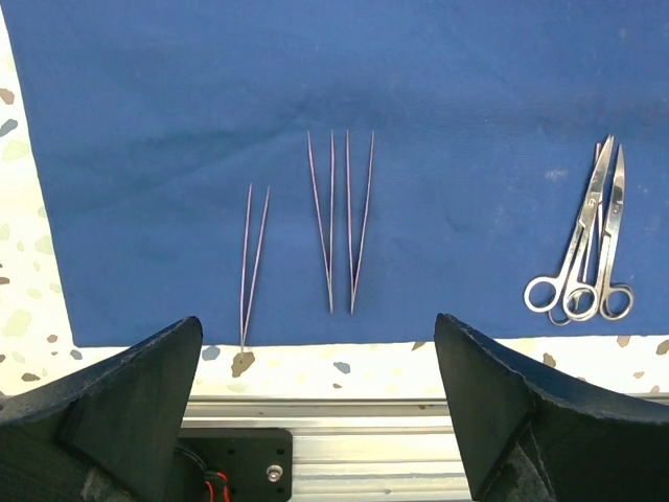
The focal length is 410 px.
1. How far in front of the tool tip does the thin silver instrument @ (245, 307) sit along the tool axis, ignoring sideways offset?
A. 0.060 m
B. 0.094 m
B. 0.094 m
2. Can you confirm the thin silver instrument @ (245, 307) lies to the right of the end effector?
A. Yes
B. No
B. No
